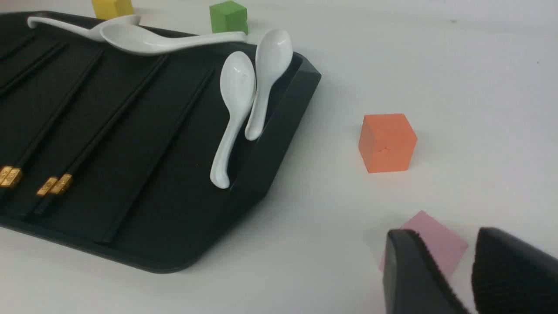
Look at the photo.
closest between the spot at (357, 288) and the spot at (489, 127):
the spot at (357, 288)
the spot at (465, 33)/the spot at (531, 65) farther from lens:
the spot at (465, 33)
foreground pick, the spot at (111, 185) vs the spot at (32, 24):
the spot at (111, 185)
